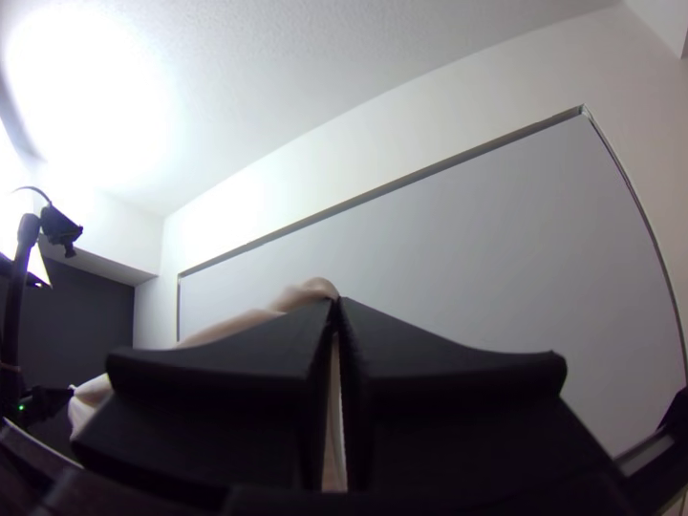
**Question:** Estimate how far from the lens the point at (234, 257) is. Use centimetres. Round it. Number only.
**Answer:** 131

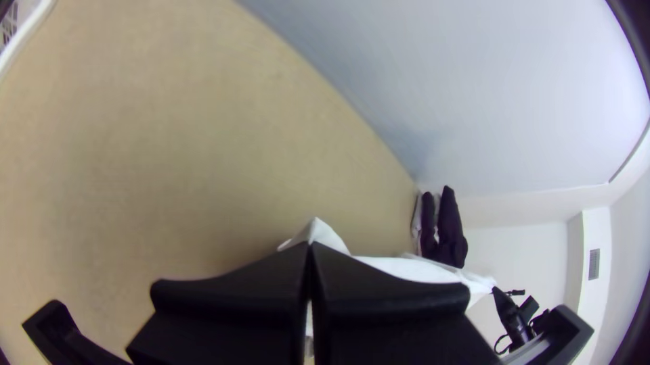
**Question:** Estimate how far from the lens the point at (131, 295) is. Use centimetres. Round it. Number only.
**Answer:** 13

